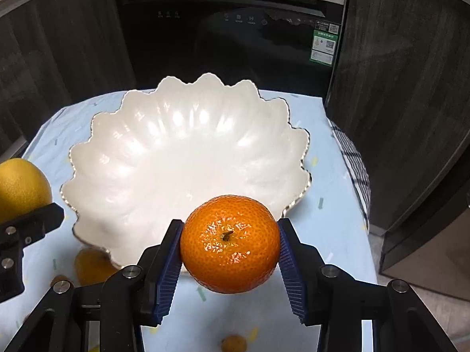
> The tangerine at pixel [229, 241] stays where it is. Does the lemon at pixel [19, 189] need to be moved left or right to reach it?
right
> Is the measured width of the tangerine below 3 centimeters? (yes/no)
no
